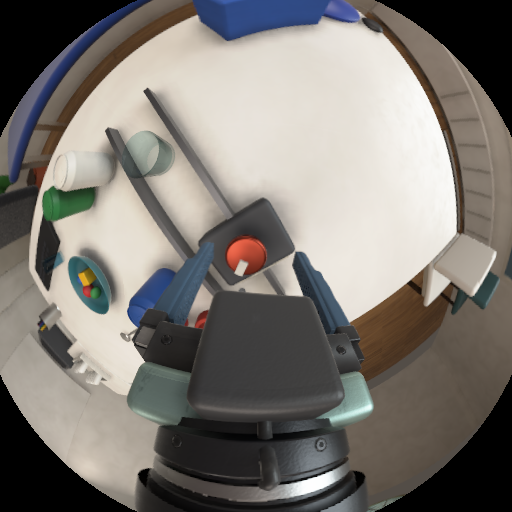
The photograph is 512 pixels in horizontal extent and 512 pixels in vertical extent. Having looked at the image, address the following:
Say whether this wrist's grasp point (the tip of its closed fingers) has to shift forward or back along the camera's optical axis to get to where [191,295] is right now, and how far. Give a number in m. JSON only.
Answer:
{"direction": "back", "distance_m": 0.068}

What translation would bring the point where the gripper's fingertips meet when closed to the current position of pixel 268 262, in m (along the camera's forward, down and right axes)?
(0.078, 0.011, 0.020)

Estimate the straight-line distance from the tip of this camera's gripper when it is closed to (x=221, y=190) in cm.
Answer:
14.0

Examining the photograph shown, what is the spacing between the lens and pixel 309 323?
1.59 inches

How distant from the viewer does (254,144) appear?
223 mm

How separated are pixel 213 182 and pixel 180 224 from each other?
9.3cm

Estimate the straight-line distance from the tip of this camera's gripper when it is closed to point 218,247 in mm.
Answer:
84

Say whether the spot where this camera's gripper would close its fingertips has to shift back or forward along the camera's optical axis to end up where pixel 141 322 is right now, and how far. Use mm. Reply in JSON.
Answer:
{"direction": "back", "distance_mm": 106}

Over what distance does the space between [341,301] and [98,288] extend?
1.989 ft

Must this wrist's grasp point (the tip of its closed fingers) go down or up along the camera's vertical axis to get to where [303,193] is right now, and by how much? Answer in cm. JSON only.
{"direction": "up", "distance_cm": 9.9}

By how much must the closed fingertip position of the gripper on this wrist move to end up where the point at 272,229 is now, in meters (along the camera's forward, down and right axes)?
(0.058, -0.034, 0.024)

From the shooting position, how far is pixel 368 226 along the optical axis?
278mm

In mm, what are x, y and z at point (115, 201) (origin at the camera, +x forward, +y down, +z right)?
(241, -107, -276)

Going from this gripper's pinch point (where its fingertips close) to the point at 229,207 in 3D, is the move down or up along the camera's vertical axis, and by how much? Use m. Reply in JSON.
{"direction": "up", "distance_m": 0.071}

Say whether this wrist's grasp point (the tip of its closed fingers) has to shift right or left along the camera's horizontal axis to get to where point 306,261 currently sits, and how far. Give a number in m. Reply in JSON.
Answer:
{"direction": "right", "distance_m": 0.047}

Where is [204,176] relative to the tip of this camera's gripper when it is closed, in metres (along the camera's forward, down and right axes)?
(0.045, -0.110, -0.070)

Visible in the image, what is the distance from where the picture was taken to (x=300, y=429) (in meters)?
0.024

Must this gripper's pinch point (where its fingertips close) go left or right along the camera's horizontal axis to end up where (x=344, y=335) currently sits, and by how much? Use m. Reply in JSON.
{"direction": "right", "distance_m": 0.040}

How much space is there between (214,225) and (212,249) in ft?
0.416

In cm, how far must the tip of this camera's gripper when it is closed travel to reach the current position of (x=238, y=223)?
7.1
